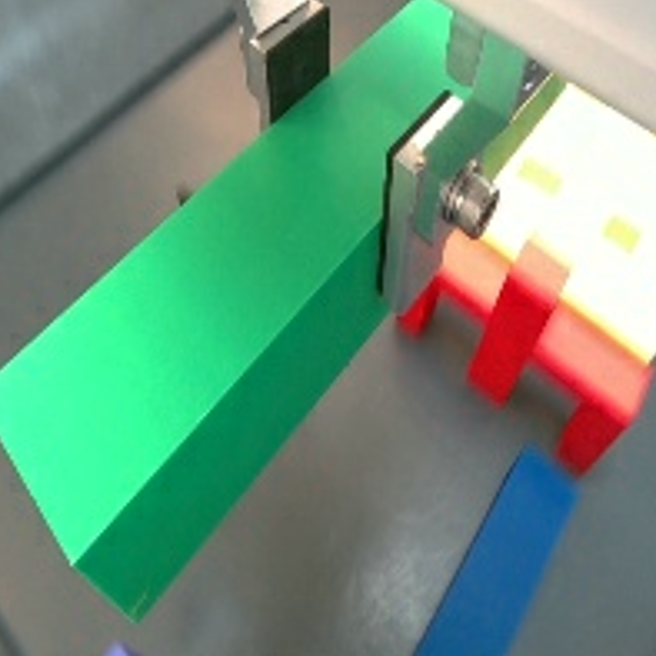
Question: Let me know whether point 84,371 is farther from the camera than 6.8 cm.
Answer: yes

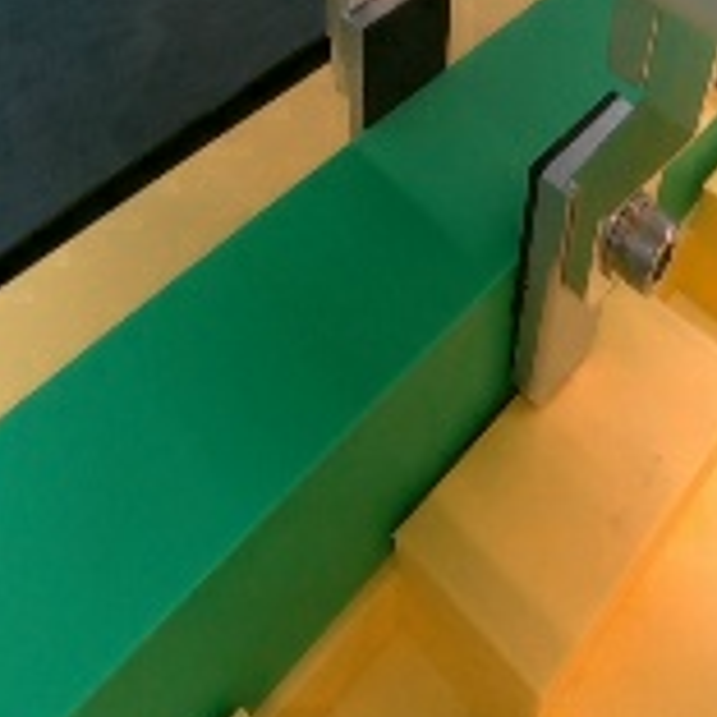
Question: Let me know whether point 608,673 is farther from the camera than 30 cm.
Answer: no

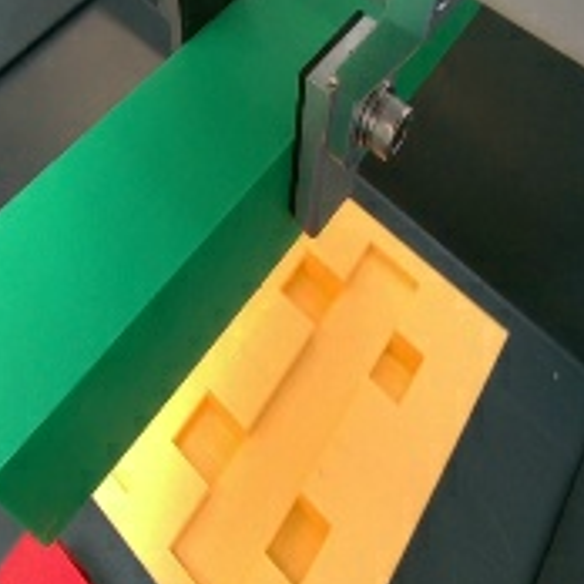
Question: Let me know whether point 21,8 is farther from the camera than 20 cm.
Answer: yes

